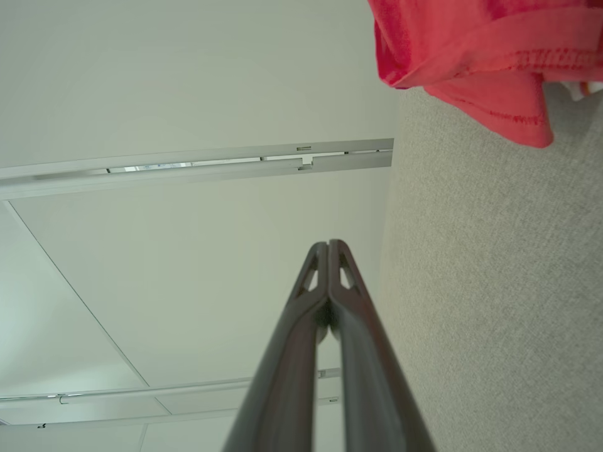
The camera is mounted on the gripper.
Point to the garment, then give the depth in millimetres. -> (500, 51), 99 millimetres
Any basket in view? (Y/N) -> N
